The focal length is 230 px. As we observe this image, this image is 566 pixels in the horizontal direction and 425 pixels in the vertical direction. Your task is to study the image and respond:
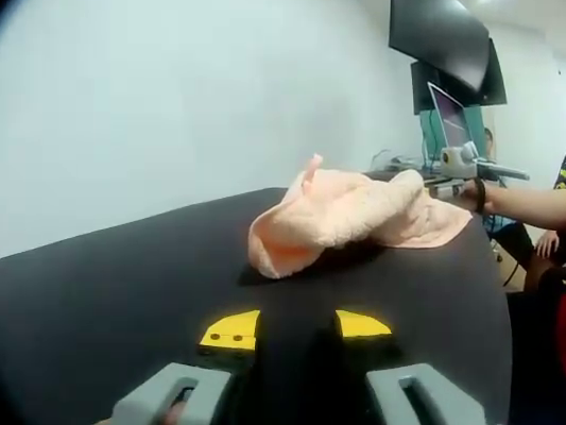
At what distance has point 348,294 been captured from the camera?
0.16 meters

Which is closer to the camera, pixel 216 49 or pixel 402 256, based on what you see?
pixel 402 256

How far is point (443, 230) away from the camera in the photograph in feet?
0.77

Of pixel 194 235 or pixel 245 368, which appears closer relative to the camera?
pixel 245 368

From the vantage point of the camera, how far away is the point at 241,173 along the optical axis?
0.74 metres

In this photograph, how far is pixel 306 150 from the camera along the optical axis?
0.94 metres

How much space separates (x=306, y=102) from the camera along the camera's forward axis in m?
0.90

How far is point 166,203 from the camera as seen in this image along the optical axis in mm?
578

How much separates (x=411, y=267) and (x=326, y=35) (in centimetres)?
123.7

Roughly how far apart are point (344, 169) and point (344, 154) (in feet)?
0.26

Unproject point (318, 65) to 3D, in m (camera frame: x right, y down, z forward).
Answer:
(0.154, -0.709, 0.909)

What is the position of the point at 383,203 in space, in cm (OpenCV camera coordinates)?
(9.5, -0.9, 19.9)

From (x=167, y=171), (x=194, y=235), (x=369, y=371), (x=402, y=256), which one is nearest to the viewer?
(x=369, y=371)

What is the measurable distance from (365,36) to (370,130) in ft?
2.48

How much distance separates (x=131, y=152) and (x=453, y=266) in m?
0.68

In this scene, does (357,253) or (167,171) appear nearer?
(357,253)

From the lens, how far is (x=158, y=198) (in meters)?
0.56

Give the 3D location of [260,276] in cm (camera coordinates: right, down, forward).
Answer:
(-2.1, 6.0, 20.5)

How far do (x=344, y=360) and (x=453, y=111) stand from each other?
88.2 cm

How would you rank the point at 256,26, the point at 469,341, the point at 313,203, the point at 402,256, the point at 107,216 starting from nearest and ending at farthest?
the point at 469,341
the point at 313,203
the point at 402,256
the point at 107,216
the point at 256,26

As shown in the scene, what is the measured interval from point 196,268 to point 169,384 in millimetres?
187

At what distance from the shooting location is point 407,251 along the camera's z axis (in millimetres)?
216

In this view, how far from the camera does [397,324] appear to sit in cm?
11.6
